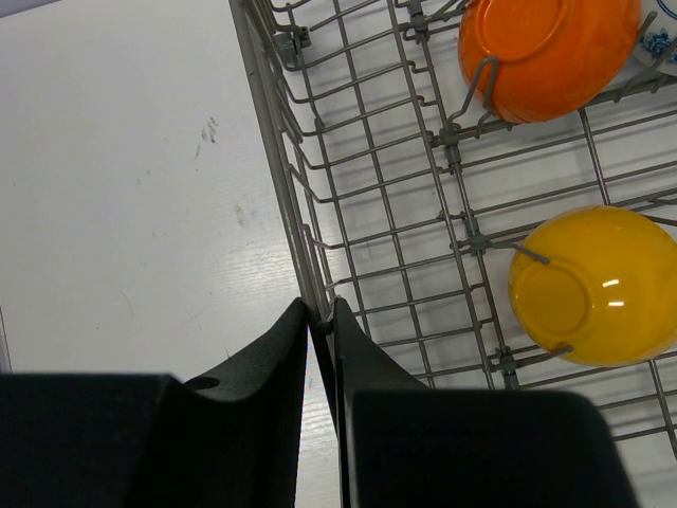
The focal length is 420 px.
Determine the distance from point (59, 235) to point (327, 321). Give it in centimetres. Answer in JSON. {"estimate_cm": 37.7}
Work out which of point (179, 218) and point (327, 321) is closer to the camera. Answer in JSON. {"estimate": "point (327, 321)"}
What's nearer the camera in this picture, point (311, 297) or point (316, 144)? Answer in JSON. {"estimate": "point (311, 297)"}
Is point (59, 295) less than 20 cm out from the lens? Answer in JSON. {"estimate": false}
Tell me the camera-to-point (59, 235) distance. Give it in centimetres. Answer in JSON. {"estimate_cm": 40.6}
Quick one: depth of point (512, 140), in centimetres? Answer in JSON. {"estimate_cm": 35.5}
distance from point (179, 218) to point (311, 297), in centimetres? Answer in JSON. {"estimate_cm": 29.0}
